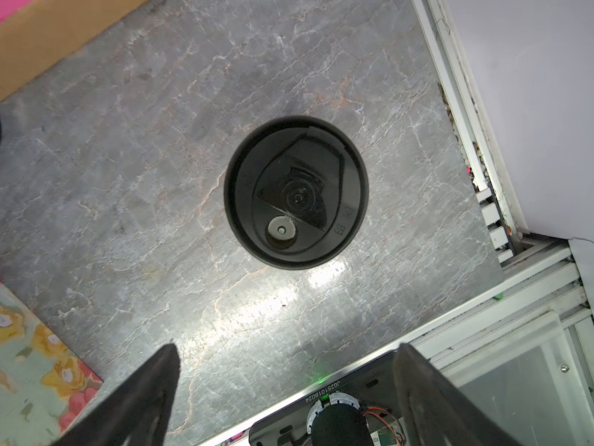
(1) Determine whether point (411,216) or the takeout coffee at pixel (296,193) is closer to the camera.
(a) the takeout coffee at pixel (296,193)
(b) point (411,216)
Solution: a
(2) Please report the distance between the lens and point (582,207).
(a) 19.1 in
(b) 10.6 in
(c) 5.9 in
(d) 3.3 in
Solution: b
(3) Tell me how far into the scene point (15,74) sits, measured from the camera.
(a) 8.2 in
(b) 4.0 in
(c) 2.0 in
Solution: a
(4) Which is closer to the camera if you compare point (356,351) and point (167,367)?
(a) point (167,367)
(b) point (356,351)
Solution: a
(5) Report the depth value at point (207,177).
(a) 10.0 in
(b) 32.5 in
(c) 18.0 in
Solution: a
(6) the depth at point (309,366)?
(a) 25.6 in
(b) 11.6 in
Solution: b
